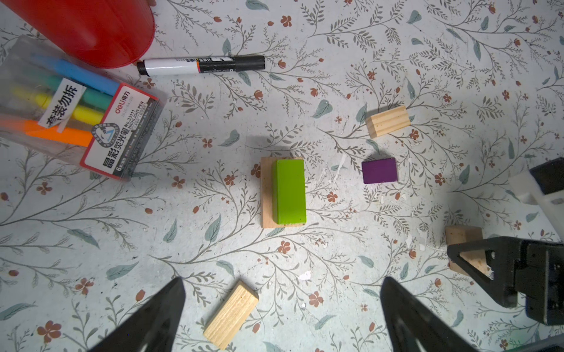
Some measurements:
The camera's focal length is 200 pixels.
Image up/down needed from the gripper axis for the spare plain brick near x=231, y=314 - Down.
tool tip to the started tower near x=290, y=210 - 4.1 in.
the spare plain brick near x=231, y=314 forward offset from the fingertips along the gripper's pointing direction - 2.8 in.
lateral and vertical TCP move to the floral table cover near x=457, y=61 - 11.8 in to the right / 4.0 in up.
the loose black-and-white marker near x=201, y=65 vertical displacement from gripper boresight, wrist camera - 3.6 in up.
